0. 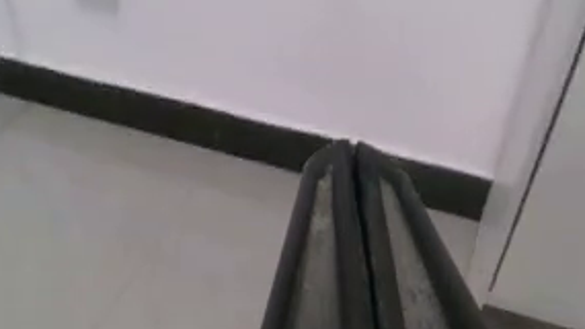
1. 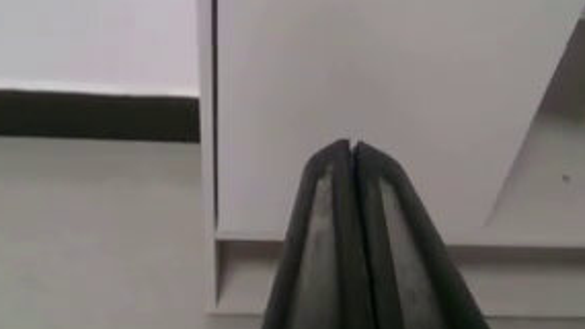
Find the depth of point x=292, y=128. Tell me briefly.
Estimated at 52.8 cm.
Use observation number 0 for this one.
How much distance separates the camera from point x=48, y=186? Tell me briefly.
About 95.7 cm from the camera.
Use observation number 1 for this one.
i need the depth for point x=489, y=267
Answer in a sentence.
It's roughly 76.4 cm from the lens.
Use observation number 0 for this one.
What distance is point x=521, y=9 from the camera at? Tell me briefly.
Maybe 76.6 cm.
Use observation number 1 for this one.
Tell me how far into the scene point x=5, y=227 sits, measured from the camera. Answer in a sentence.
It's 76.5 cm away.
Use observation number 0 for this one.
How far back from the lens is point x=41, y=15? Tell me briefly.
99.1 cm, roughly.
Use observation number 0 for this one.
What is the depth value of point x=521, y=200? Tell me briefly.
Somewhere near 58.4 cm.
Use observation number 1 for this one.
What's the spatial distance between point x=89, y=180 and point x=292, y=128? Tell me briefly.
Somewhere around 38.7 cm.
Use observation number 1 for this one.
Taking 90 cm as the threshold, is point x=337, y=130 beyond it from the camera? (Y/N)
N
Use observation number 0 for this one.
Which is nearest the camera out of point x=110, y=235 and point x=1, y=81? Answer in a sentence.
I'd say point x=110, y=235.
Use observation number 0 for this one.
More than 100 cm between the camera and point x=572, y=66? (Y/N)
N
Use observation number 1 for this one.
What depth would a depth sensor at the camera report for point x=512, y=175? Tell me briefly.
Maybe 68.7 cm.
